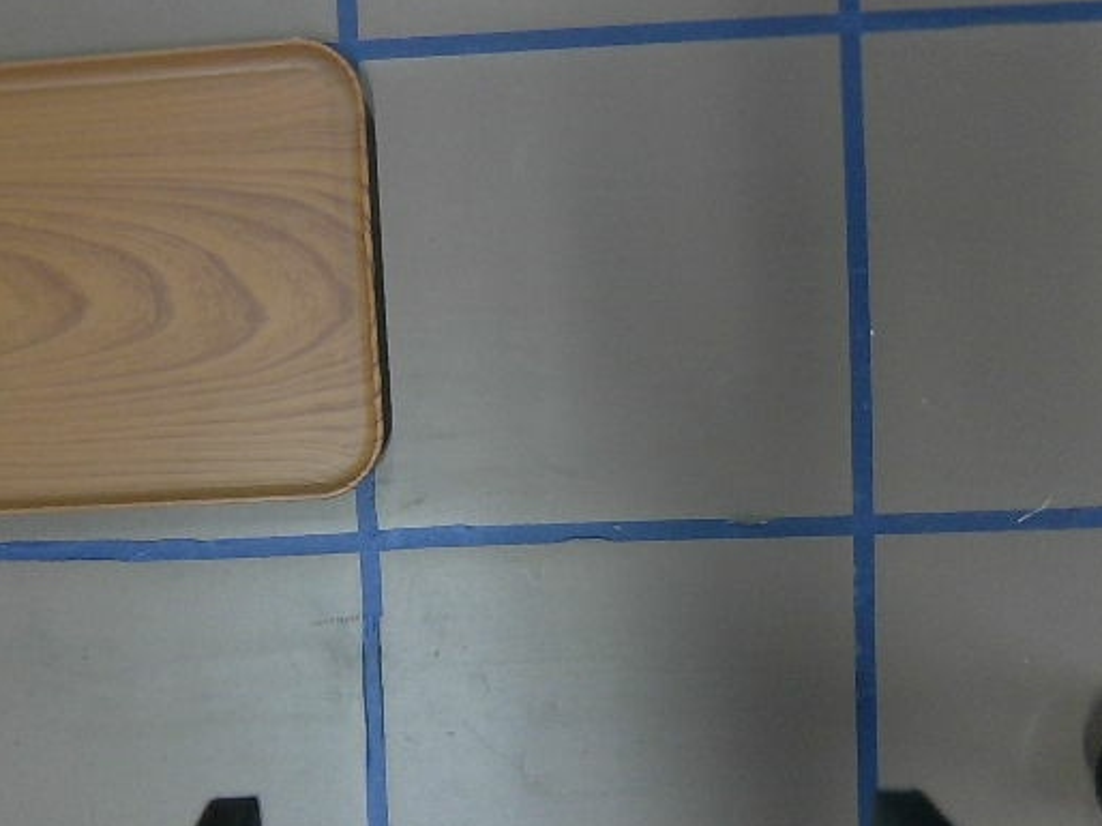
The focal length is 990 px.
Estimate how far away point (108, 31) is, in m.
0.491
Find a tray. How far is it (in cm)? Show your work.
Position in the image: (82, 279)
Edges: (68, 61), (89, 504)
Size in the image = sqrt((89 - 68)^2 + (504 - 61)^2) = 443 px
Actual size: about 22.0 cm
Distance from the camera = focal length * actual size / size in the image = 990 * 22.0 / 443 = 49.2 cm
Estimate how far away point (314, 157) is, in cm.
48.4
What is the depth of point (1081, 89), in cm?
46.8
